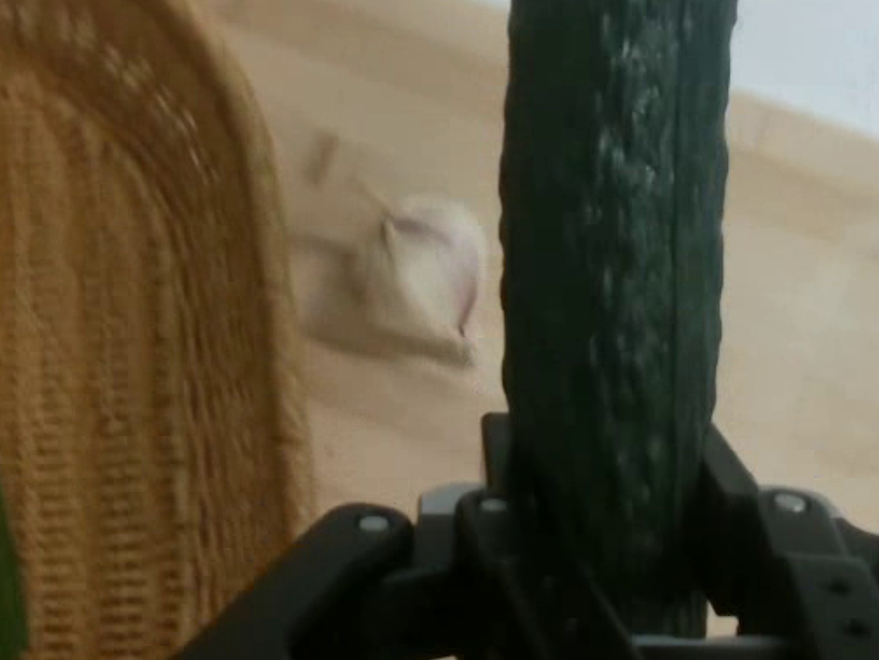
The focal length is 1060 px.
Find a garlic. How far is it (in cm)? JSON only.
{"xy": [419, 268], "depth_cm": 34.1}
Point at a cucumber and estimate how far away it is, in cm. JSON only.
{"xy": [615, 163], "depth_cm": 13.8}
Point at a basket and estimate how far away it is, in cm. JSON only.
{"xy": [104, 326], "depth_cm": 36.0}
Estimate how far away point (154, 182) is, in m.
0.364
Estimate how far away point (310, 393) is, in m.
0.366
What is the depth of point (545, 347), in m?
0.145
